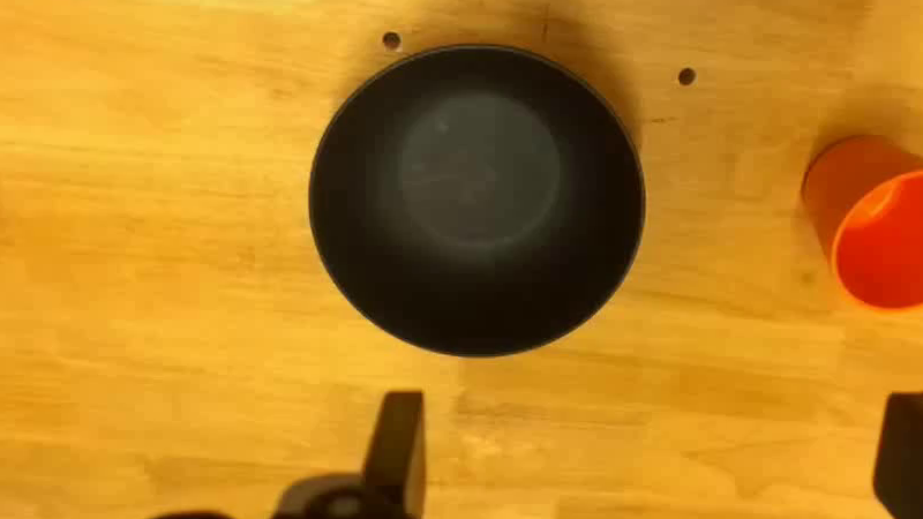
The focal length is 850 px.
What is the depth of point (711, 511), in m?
0.631
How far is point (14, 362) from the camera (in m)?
0.575
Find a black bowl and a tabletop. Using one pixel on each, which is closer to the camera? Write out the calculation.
Black bowl: pixel (477, 203), depth: about 50.0 cm
Tabletop: pixel (102, 376), depth: about 57.9 cm
Depths: 50.0 < 57.9
Closer: black bowl
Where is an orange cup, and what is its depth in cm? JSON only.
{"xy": [909, 243], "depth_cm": 47.3}
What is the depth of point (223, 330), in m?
0.558
